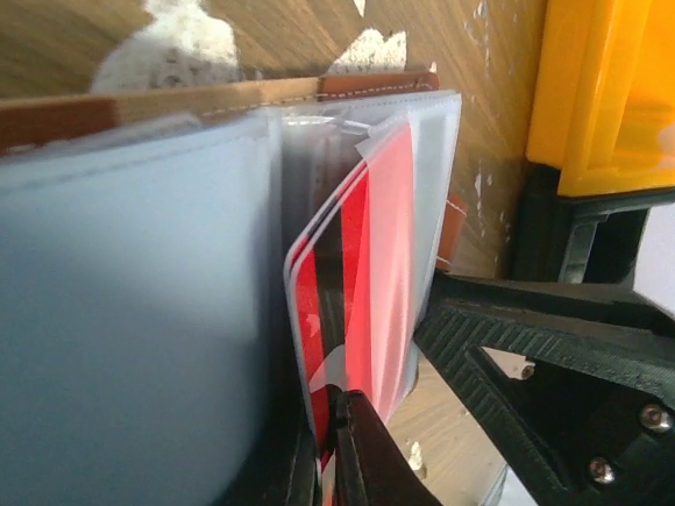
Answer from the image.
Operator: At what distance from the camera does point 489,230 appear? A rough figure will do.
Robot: That's 0.24 metres.
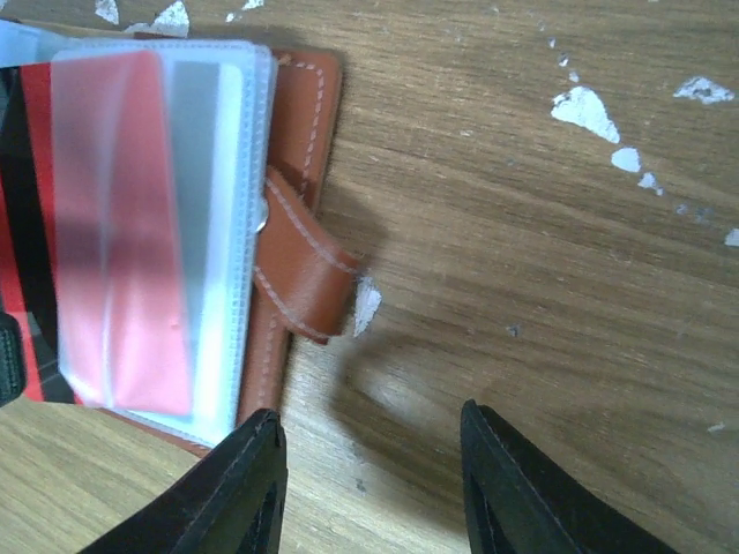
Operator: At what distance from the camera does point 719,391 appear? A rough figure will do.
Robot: That's 0.08 metres.
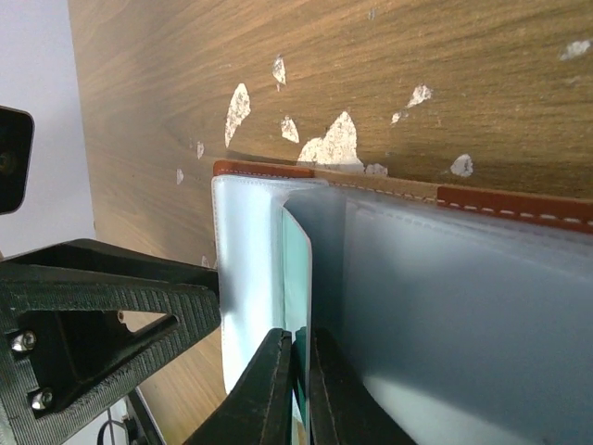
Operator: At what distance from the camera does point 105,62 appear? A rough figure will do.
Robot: That's 0.31 metres.
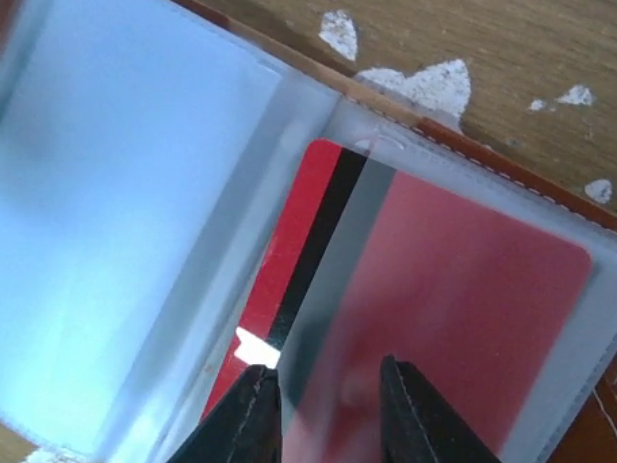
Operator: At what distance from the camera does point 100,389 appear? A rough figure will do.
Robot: That's 0.12 metres.
